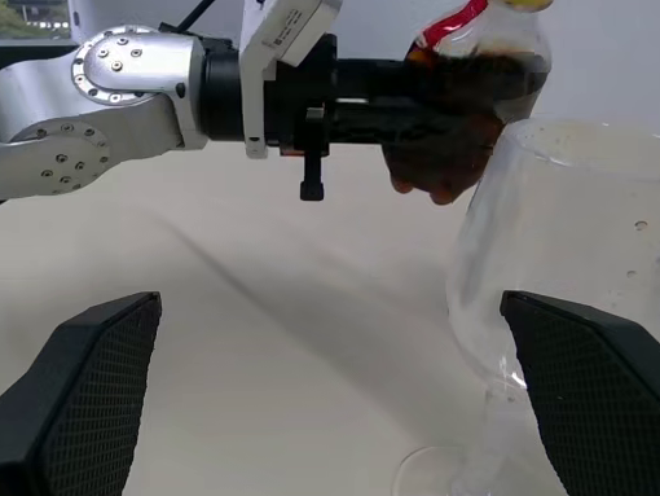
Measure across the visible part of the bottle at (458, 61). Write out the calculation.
Actual size ≈ 6.2 cm
Edge pixels: (411, 46), (540, 89)
Size in pixels = √((540 − 411)² + (89 − 46)²) = 136 px
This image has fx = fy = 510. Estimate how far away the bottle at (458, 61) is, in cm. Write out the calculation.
Depth = focal length × actual size ÷ size in pixels = 510 × 6.2 ÷ 136 = 23.2 cm
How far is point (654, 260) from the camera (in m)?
0.14
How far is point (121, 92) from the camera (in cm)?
23.7
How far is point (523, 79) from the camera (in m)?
0.23
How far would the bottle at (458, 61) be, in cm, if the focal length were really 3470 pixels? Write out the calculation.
Depth = focal length × actual size ÷ size in pixels = 3470 × 6.2 ÷ 136 = 158.2 cm
